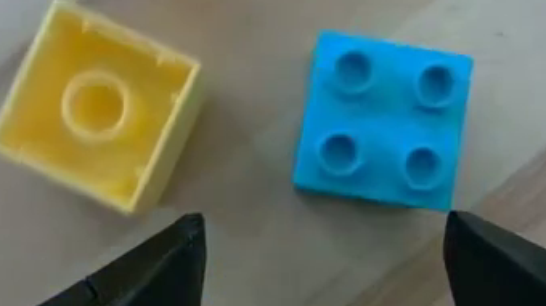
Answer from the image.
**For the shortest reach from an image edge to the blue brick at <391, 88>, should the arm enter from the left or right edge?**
Right

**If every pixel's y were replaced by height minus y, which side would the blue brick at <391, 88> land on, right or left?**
Right

